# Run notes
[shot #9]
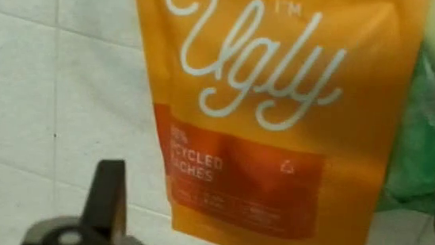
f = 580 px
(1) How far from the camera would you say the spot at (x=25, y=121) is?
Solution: Maybe 349 millimetres.
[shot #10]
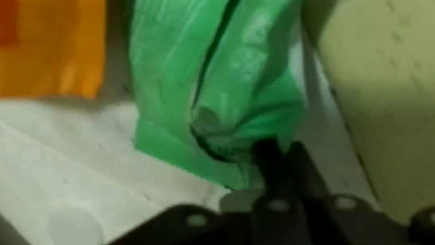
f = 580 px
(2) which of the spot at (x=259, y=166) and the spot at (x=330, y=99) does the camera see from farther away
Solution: My answer is the spot at (x=330, y=99).
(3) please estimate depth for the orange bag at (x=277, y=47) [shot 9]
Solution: Estimated at 255 millimetres.
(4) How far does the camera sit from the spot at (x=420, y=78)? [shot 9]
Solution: 278 millimetres or so.
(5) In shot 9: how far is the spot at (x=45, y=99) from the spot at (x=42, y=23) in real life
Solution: Somewhere around 49 millimetres.
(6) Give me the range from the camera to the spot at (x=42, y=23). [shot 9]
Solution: Close to 310 millimetres.
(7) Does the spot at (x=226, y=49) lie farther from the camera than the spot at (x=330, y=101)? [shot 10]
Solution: nope
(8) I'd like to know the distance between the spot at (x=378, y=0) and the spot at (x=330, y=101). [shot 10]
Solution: 39 millimetres
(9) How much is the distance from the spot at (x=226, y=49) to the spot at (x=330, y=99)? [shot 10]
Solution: They're about 53 millimetres apart.
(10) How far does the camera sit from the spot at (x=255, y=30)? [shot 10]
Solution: It's roughly 155 millimetres from the lens.
